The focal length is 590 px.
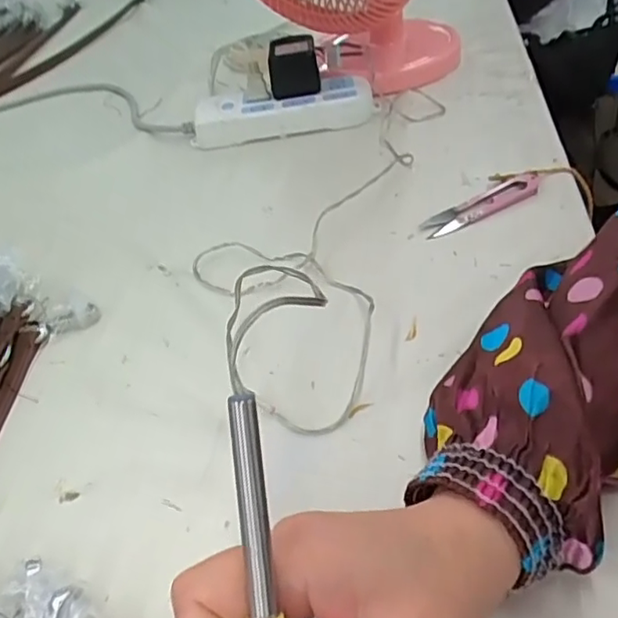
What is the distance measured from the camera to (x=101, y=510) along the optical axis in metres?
0.301

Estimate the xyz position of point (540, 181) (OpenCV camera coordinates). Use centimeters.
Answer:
(18.0, -10.0, 45.7)

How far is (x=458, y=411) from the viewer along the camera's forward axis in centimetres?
26.7

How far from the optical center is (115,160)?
2.067ft

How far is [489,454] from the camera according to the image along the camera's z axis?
23.1cm

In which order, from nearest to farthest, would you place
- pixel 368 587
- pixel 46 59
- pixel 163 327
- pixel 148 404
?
pixel 368 587 < pixel 148 404 < pixel 163 327 < pixel 46 59

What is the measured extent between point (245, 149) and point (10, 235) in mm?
238

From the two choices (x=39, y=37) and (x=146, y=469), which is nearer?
(x=146, y=469)

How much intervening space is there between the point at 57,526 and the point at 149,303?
0.572 ft

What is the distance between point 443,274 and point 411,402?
113mm

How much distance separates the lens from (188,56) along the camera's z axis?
0.812m

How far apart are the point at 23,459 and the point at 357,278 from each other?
0.235 metres

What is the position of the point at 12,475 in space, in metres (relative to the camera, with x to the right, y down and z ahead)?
(-0.165, 0.092, 0.327)

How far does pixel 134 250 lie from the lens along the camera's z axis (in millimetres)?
486

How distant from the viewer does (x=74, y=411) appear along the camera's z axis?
0.361 m

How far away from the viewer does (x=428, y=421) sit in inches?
11.85

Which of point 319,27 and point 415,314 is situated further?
point 319,27

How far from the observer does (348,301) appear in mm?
401

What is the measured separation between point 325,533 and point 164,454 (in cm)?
15.6

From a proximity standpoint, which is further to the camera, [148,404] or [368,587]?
[148,404]

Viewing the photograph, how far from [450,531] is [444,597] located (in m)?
0.026

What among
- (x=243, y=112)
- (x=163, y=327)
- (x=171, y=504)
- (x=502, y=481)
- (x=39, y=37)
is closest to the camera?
(x=502, y=481)

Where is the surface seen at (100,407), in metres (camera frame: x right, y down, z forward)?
(-0.128, 0.060, 0.360)
